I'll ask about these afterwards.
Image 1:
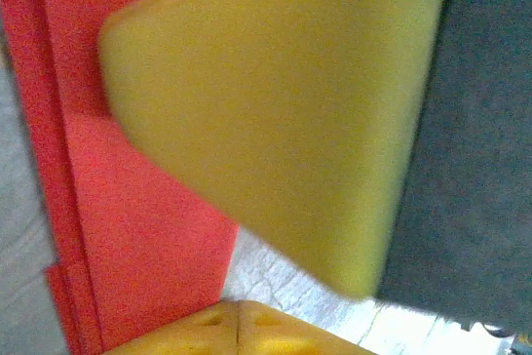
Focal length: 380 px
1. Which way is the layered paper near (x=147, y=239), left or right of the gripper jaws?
Left.
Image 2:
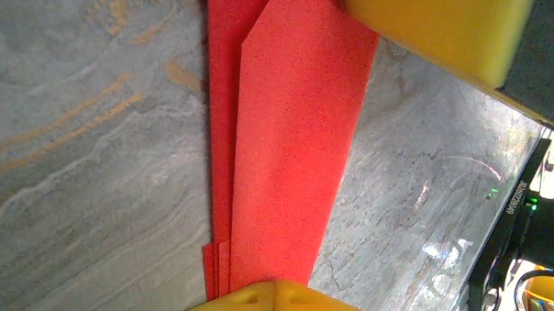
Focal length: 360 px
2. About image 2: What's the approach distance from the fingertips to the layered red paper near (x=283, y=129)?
0.007 metres.
